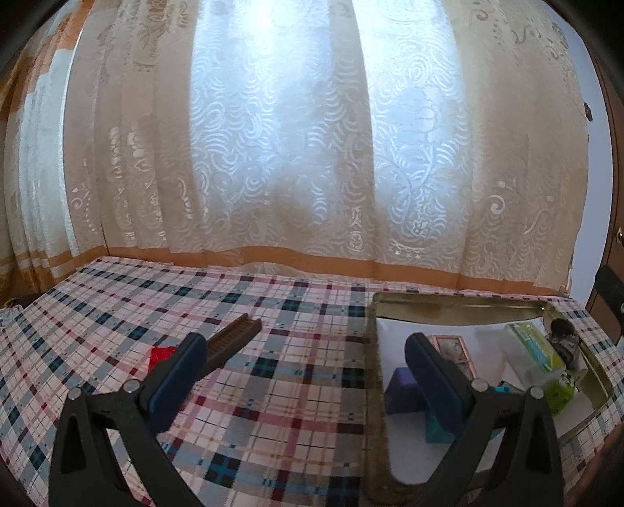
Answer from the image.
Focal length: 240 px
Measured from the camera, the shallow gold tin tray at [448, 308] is 0.239 m away.
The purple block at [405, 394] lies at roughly 0.139 m from the camera.
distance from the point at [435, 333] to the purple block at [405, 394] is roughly 0.123 m
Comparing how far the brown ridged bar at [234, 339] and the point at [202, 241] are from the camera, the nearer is the brown ridged bar at [234, 339].
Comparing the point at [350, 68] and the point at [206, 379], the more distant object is the point at [350, 68].
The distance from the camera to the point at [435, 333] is 0.234 m.
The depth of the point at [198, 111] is 0.267 m.
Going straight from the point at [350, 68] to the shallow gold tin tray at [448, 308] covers 0.317 m.
